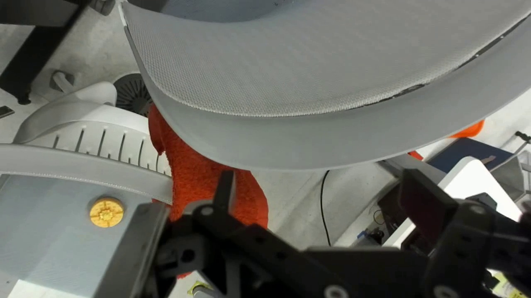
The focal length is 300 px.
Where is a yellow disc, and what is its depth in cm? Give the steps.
Position in the image: (108, 209)
Edge pixels: (106, 197), (106, 227)
Size in pixels = 227 - 197 = 30 px
Real size ≈ 7.5 cm
Distance = focal length * real size / size in pixels = 300 * 7.5 / 30 = 75.0 cm
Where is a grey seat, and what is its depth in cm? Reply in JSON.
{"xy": [316, 84], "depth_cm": 27.0}
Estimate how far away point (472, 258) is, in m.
0.089
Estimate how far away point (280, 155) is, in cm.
23.2
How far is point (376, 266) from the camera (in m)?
0.093
